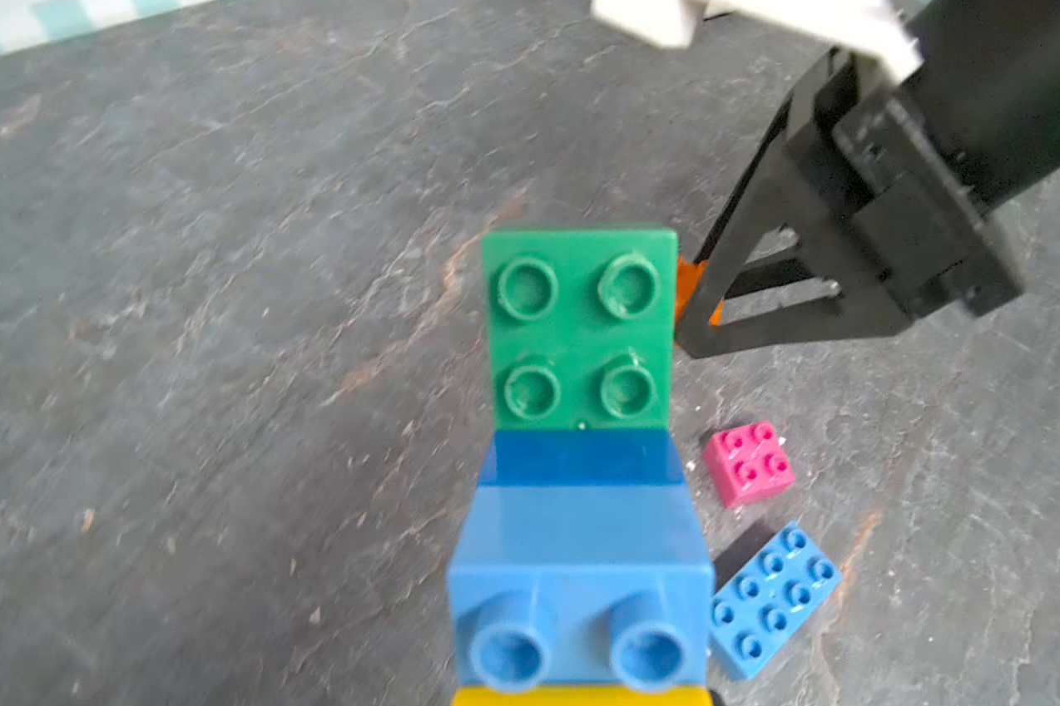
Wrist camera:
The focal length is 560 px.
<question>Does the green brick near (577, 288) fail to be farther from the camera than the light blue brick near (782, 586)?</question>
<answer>yes</answer>
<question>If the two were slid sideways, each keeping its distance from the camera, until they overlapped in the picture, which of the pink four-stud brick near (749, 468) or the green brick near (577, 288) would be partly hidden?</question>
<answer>the pink four-stud brick</answer>
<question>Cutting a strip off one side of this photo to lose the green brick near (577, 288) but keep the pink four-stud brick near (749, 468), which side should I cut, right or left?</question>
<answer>left</answer>
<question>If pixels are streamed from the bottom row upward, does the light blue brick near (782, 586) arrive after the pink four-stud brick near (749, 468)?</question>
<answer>no</answer>
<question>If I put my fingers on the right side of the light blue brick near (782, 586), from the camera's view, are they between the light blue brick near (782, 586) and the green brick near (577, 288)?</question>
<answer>no</answer>
